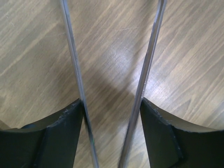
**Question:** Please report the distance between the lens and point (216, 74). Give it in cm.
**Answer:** 17.5 centimetres

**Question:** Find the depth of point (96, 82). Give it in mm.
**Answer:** 161 millimetres

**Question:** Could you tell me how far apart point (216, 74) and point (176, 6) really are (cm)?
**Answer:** 10.0 centimetres

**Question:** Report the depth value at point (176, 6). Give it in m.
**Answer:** 0.162 metres

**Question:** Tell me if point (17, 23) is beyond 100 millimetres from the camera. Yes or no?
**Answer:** Yes

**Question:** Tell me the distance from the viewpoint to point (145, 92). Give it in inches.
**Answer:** 6.6 inches

